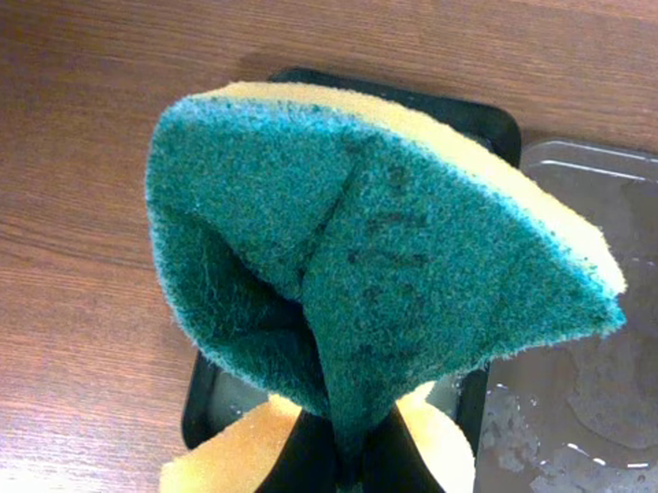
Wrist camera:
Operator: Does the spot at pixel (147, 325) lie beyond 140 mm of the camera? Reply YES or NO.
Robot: YES
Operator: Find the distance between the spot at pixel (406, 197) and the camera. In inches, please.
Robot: 2.4 in
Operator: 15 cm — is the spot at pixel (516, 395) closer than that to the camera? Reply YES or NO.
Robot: NO
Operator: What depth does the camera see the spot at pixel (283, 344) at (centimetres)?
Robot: 8.0 cm
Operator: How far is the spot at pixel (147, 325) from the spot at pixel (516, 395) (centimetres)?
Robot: 27.1 cm
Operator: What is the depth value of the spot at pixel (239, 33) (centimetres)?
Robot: 36.9 cm
